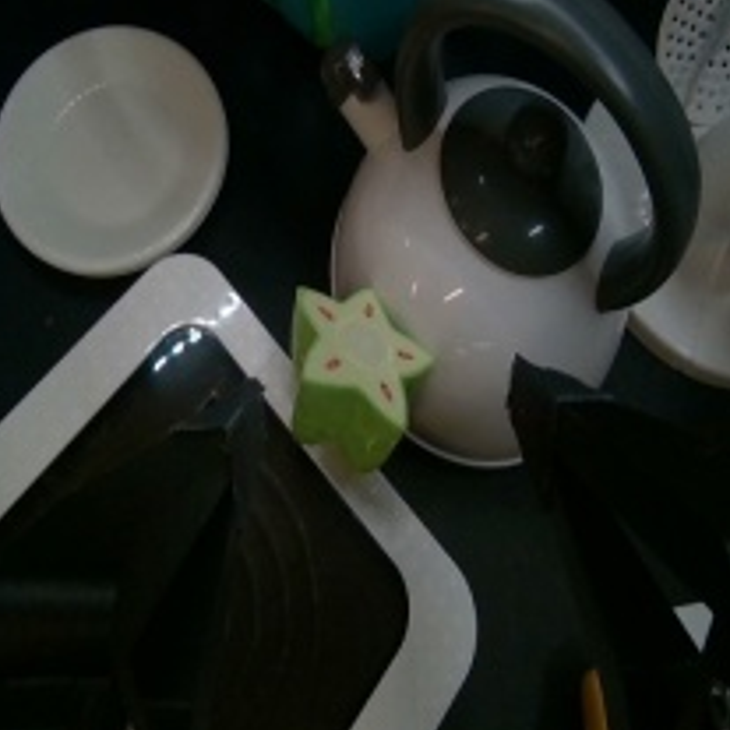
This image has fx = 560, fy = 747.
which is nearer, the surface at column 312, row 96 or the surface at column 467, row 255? surface at column 467, row 255
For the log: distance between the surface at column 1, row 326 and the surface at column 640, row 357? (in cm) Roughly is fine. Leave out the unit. 28
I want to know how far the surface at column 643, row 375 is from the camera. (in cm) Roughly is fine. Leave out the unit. 25
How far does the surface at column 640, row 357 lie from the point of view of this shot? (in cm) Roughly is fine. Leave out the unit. 25
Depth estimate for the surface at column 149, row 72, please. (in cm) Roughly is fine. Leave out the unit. 25
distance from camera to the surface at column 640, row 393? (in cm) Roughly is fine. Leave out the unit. 25
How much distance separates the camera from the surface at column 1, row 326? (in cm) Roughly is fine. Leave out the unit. 23
